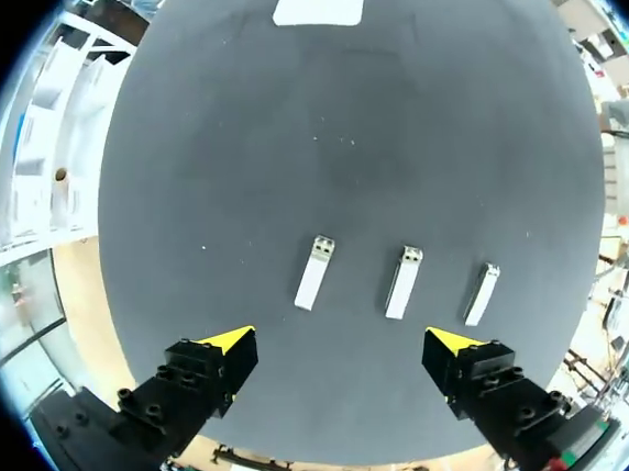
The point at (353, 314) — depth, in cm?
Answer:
It's 17.7 cm away.
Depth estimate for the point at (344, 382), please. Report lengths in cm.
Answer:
It's roughly 18.7 cm from the lens.
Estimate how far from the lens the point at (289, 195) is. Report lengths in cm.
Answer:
Close to 17.1 cm.
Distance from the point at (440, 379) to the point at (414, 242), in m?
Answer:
Around 0.114 m.
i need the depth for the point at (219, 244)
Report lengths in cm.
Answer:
It's roughly 18.3 cm from the lens.
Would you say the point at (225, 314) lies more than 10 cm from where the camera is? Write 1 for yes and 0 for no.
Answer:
1
